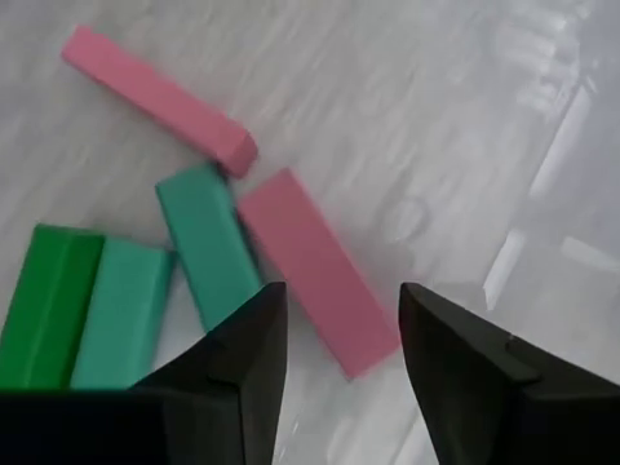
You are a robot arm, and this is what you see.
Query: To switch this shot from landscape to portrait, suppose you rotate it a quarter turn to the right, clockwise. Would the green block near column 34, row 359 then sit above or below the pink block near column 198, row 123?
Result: above
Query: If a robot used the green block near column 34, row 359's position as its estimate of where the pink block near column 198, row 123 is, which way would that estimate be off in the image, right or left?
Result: left
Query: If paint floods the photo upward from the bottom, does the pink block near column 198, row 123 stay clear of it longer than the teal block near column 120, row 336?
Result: yes
